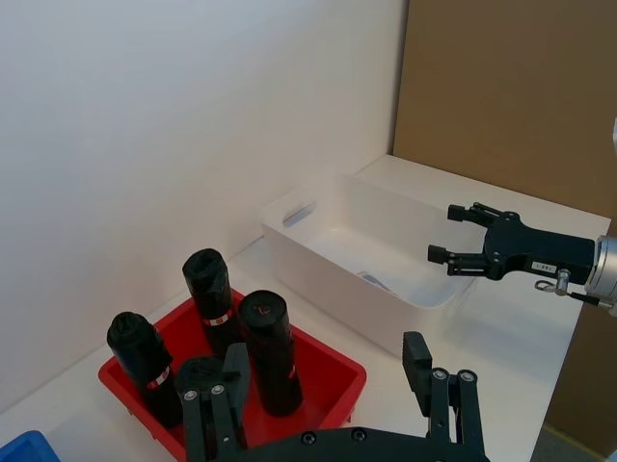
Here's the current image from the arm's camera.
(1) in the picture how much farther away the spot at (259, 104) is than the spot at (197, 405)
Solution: Around 43.6 centimeters, I think.
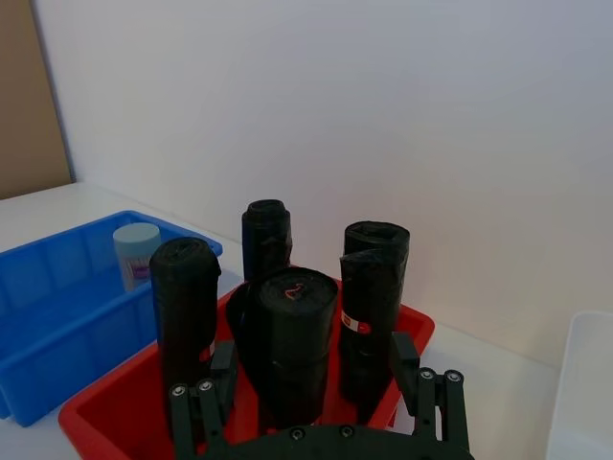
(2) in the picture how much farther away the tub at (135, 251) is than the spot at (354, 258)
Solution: Around 14.8 centimeters, I think.
